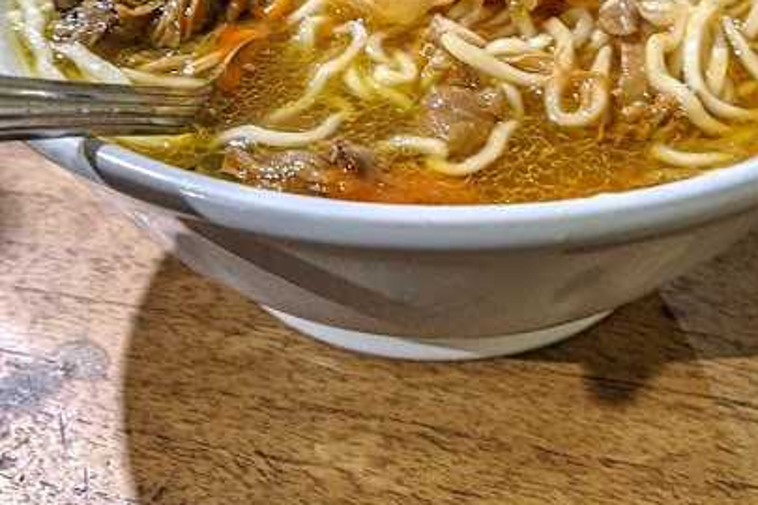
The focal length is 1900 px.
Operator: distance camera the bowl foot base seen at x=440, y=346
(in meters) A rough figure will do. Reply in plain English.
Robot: The bowl foot base seen at x=440, y=346 sits about 0.36 meters away.
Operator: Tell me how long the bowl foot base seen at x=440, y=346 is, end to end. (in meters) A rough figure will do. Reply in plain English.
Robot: It's 0.06 meters long.
